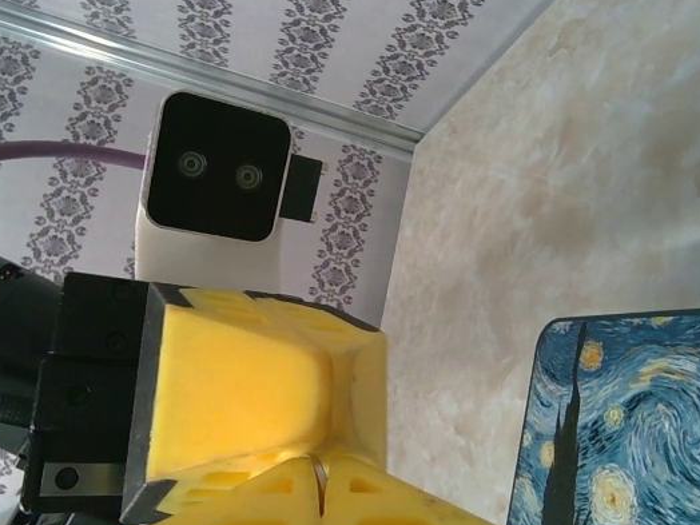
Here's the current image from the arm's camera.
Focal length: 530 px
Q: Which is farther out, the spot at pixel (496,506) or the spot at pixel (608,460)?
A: The spot at pixel (496,506).
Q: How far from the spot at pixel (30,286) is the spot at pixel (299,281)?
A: Approx. 590 mm.
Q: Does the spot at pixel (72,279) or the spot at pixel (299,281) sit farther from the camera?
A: The spot at pixel (299,281).
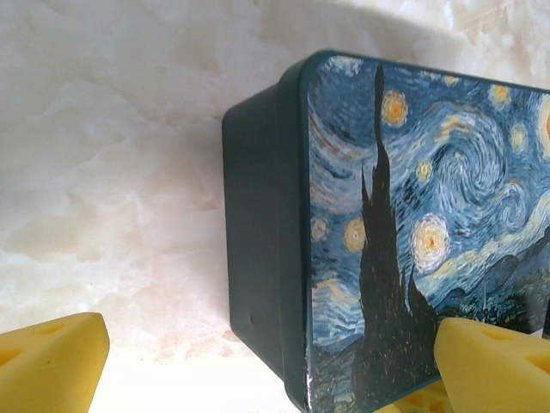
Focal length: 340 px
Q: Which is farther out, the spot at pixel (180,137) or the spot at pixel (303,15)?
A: The spot at pixel (303,15).
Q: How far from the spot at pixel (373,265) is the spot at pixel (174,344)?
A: Approx. 105 mm.
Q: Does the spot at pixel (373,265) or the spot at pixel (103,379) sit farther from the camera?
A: The spot at pixel (103,379).
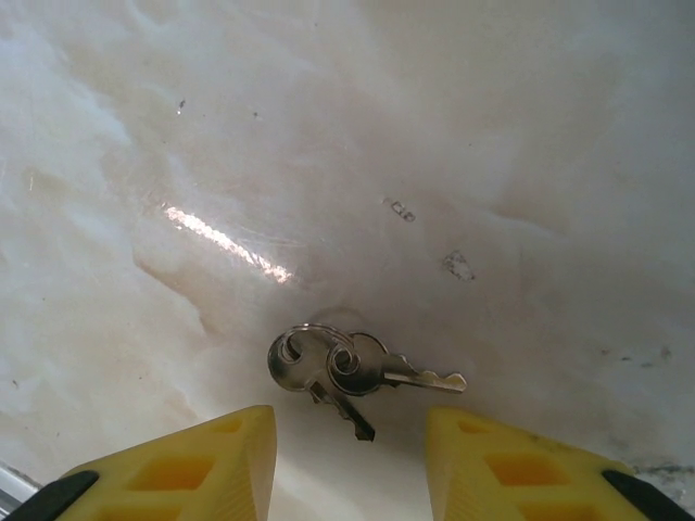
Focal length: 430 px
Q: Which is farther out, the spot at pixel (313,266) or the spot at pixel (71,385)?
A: The spot at pixel (71,385).
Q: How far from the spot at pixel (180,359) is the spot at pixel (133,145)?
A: Approx. 51 mm.
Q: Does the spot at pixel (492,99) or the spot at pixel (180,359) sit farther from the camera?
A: The spot at pixel (180,359).
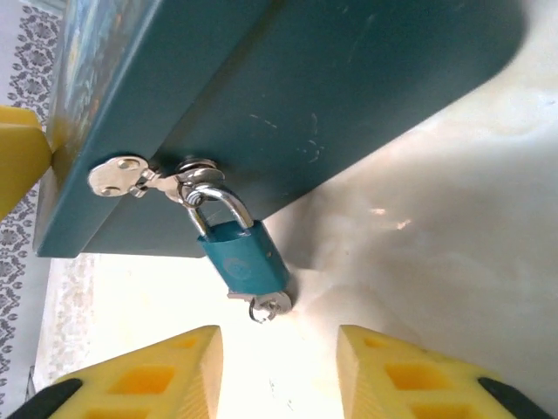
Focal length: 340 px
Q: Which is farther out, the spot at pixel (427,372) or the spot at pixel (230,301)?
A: The spot at pixel (230,301).
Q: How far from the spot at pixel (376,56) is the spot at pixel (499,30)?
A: Approx. 27 mm.
